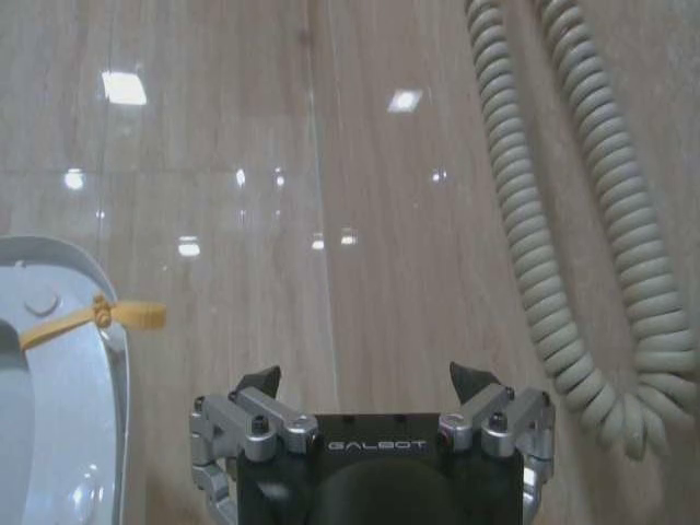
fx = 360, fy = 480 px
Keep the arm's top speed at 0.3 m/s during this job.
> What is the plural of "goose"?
The plural of "goose" is "geese".
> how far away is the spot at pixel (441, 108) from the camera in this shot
29.8 centimeters.
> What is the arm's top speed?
0.3 m/s
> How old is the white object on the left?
I can't tell its age from a photo.
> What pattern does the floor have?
It has a light brown, wood-like grain with thin seam lines.
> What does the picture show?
A black and silver gripper hangs over a shiny wood-look floor, with a coiled cream hose on the right and part of a white object with a yellow tie on the left.
